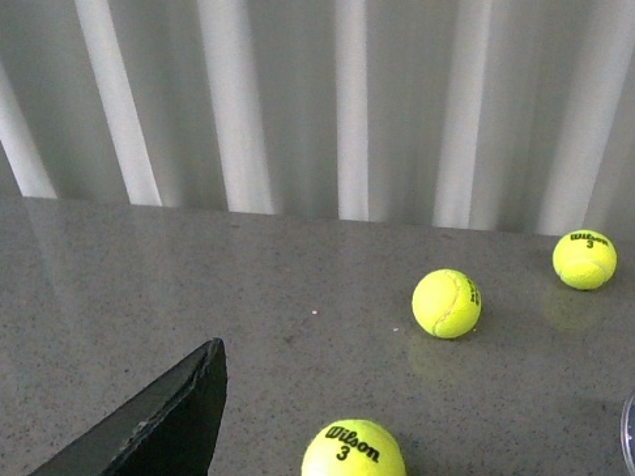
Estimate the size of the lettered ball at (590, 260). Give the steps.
True span ~ 6.8 cm
Edge pixels: (553, 260), (617, 260)
Apparent span = 617 - 553 = 64 px
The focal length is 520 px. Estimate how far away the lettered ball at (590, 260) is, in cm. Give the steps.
Depth = focal length * true span / apparent span = 520 * 6.8 / 64 = 55.2 cm
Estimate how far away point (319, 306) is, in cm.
55.0
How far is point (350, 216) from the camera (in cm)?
72.6
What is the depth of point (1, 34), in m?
0.62
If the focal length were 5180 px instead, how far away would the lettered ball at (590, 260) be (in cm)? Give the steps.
Depth = focal length * true span / apparent span = 5180 * 6.8 / 64 = 550.4 cm
